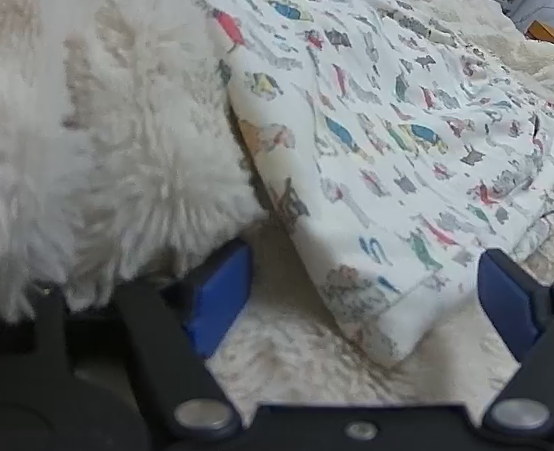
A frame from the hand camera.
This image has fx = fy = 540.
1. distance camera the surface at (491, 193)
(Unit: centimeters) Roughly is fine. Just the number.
33
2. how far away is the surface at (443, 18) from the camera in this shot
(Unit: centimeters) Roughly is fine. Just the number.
88
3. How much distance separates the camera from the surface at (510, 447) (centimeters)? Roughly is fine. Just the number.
5
